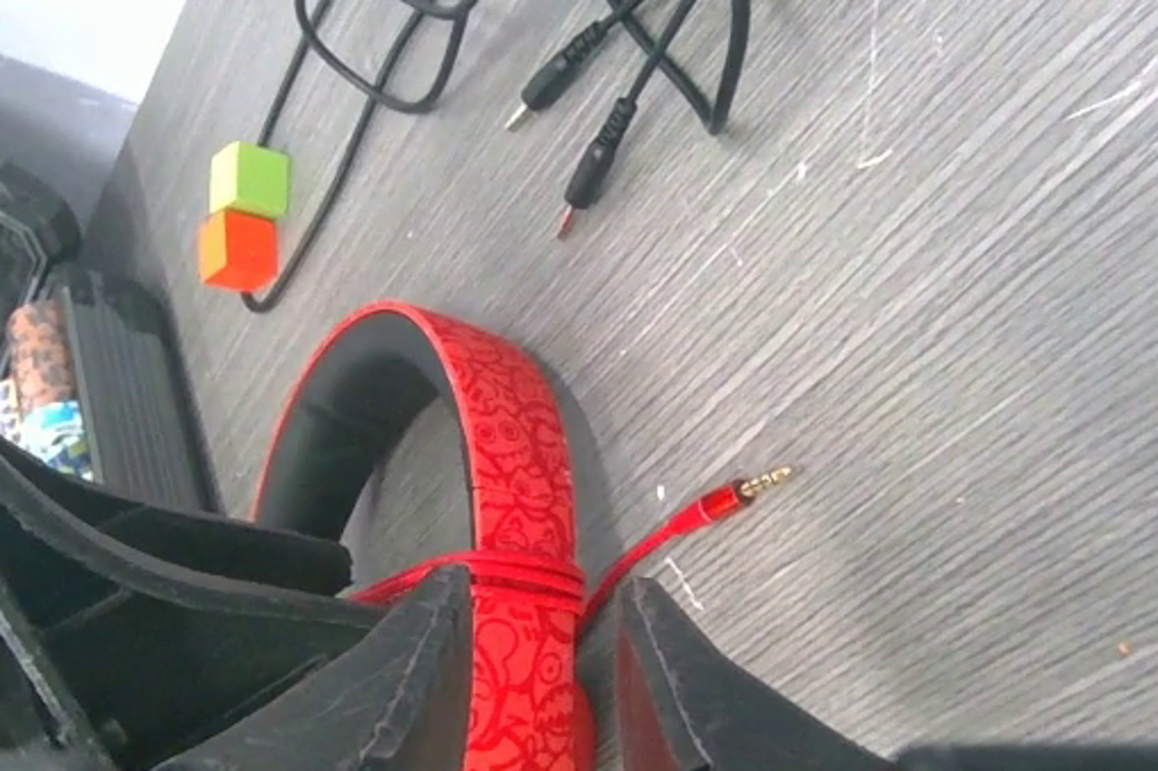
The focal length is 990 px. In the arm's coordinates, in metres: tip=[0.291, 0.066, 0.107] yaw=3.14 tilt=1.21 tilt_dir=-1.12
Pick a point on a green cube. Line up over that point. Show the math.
Green cube: at (246, 167)
Where the gripper would land: (879, 600)
Gap right in the picture ~ -0.266 m
Gap up in the picture ~ 0.182 m
Picture right, in the arm's axes = (cos(yaw), sin(yaw)) = (cos(3.14), sin(3.14)) = (-1.000, 0.002)
Picture up, in the arm's axes = (-sin(yaw), cos(yaw)) = (-0.002, -1.000)
Move = gap right * picture right + gap up * picture up = -0.266 * (-1.000, 0.002) + 0.182 * (-0.002, -1.000) = (0.266, -0.183) m
Goal = tip + move = (0.291, 0.066) + (0.266, -0.183) = (0.557, -0.117) m
Distance to move = sqrt(0.266**2 + (-0.183)**2) = 0.323 m
Lined up before moving (within 0.02 m)? 0.323 >= 0.02, so no
